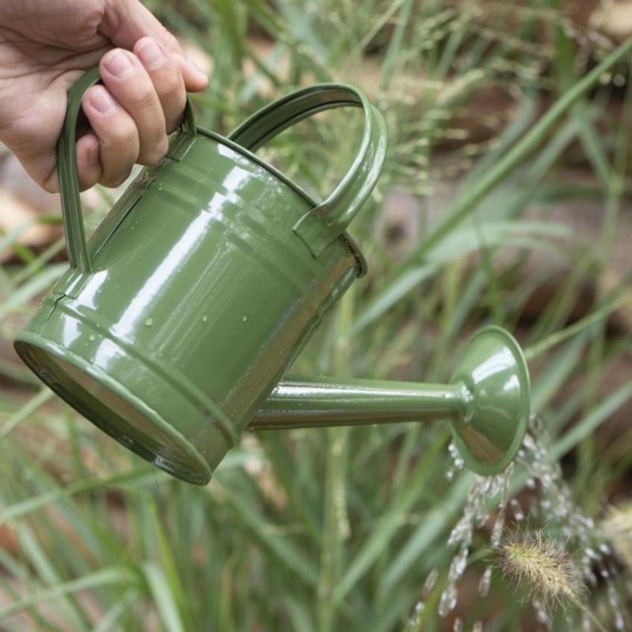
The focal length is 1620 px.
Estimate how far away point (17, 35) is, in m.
0.771
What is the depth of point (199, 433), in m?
0.710
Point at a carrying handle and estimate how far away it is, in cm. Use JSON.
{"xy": [72, 173], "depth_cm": 71.3}
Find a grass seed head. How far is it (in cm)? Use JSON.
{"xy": [541, 569], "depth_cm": 72.8}
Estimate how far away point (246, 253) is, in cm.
71.5
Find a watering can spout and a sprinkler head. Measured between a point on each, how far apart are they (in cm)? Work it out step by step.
Watering can spout: pixel (461, 402), depth ≈ 81.9 cm
Sprinkler head: pixel (492, 401), depth ≈ 81.6 cm
Gap in the image plane ≈ 1.5 cm
Depth gap = 81.9 - 81.6 = 0.3 cm
Distance = √(gap in the image plane² + depth gap²) = √(1.5² + 0.3²) = 1.5 cm
